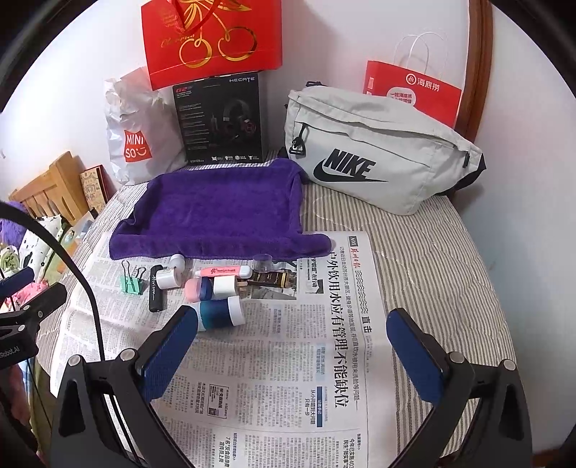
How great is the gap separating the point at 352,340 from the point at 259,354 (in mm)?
109

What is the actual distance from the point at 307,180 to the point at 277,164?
0.241 feet

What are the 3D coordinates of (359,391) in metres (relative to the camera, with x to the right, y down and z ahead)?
(0.074, 0.164, 0.200)

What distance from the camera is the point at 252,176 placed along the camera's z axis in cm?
44.4

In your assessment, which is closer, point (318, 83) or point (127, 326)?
point (127, 326)

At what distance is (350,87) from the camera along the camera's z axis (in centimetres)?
44.2

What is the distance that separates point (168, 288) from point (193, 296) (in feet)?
0.173

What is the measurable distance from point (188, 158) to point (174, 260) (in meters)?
0.351

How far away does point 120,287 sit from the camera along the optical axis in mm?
284

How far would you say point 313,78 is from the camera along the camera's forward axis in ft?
1.420

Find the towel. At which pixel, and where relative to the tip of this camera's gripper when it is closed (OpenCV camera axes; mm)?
[216,212], offset (-143, -96, 263)

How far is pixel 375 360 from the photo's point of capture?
22.3 centimetres

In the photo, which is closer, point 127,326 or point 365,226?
point 127,326

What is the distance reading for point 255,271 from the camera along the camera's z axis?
0.303m

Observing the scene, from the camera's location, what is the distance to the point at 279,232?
1.174ft

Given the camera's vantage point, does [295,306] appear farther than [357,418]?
Yes

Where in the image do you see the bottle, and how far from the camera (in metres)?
[220,313], 0.235 metres

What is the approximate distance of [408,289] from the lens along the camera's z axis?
11.39 inches

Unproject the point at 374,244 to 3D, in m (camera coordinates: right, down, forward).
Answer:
(0.134, 0.000, 0.347)
